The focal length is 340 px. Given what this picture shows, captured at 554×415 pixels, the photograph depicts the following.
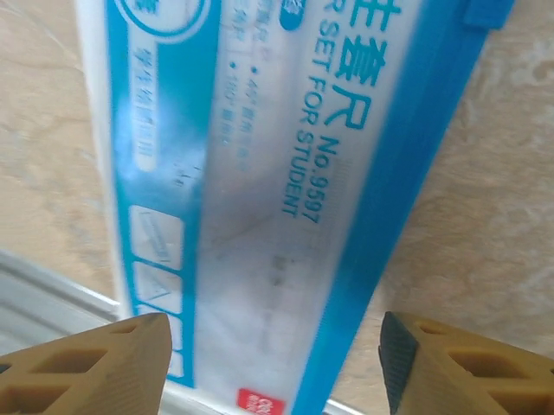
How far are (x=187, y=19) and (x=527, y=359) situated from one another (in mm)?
97

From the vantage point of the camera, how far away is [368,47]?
6.4cm

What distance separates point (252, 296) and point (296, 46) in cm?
7.4

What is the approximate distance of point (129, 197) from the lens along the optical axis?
9.8cm

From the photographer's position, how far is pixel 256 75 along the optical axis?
7.4cm

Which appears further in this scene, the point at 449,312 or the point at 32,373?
the point at 449,312

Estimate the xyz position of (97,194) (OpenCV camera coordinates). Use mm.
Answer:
(-57, -4, 109)

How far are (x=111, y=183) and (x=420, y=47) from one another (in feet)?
0.281

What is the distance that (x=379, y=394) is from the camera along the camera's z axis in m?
0.116

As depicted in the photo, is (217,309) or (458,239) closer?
(458,239)

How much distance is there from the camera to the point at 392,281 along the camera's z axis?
91 mm

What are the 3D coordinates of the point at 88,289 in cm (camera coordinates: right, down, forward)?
(-7.5, 3.4, 13.7)

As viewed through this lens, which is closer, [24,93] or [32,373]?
[32,373]

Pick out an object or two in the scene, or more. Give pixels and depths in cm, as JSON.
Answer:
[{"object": "flat blue-and-white plastic ruler-set packet", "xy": [260, 173], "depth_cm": 8.5}]

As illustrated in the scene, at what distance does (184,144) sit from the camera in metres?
0.086

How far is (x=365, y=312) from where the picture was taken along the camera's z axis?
99mm

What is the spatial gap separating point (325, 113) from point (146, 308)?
9.2 cm

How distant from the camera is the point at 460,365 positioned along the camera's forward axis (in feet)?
0.236
